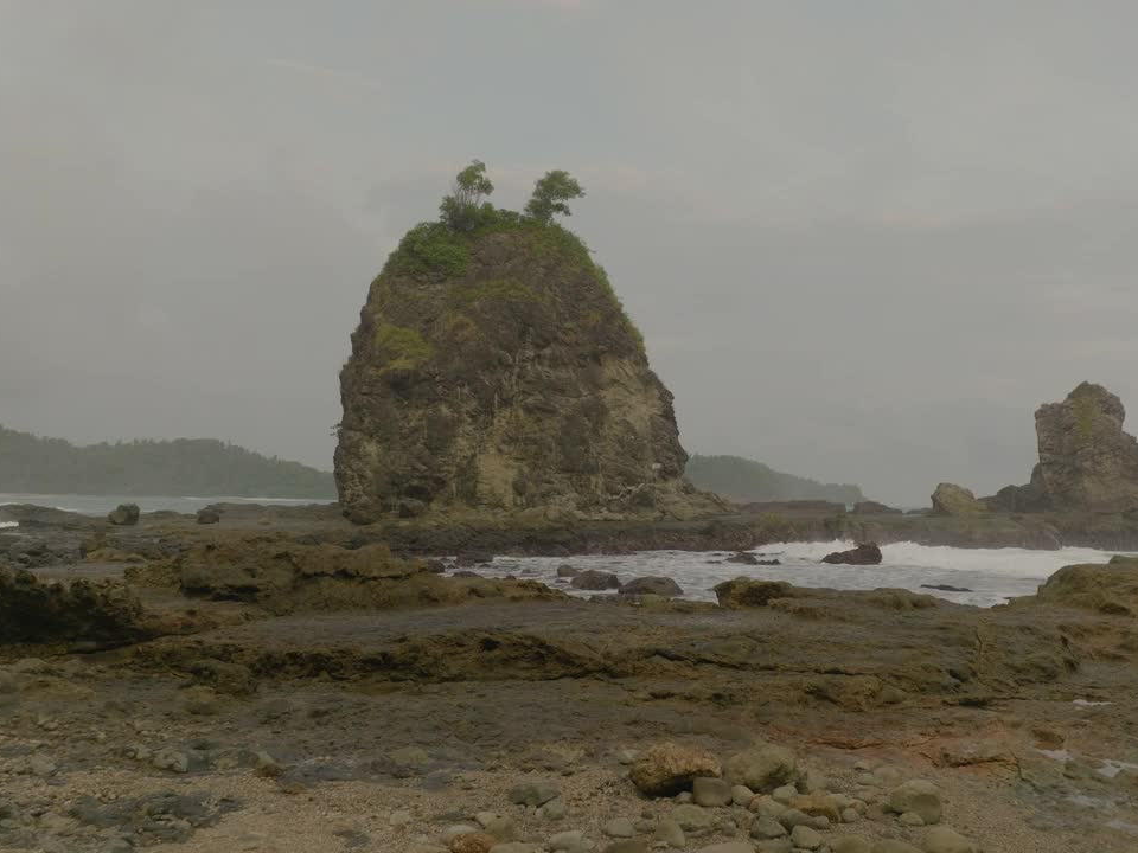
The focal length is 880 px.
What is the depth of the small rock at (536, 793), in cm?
635.2
